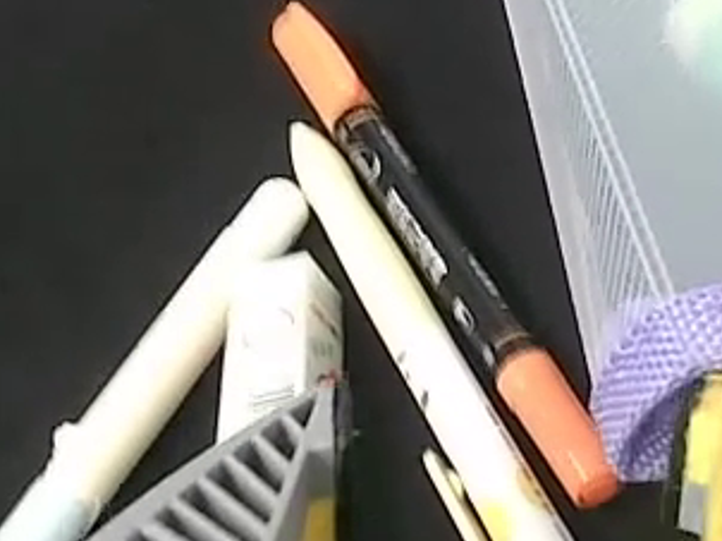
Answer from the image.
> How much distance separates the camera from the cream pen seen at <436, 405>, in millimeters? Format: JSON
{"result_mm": 183}
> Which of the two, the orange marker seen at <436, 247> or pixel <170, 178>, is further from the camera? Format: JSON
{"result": "pixel <170, 178>"}
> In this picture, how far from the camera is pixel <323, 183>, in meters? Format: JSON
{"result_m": 0.22}
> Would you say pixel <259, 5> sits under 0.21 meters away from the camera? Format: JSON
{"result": false}
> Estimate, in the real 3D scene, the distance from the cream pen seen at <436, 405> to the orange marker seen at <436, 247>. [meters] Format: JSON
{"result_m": 0.03}
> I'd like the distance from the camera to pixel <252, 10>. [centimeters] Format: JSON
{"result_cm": 29}
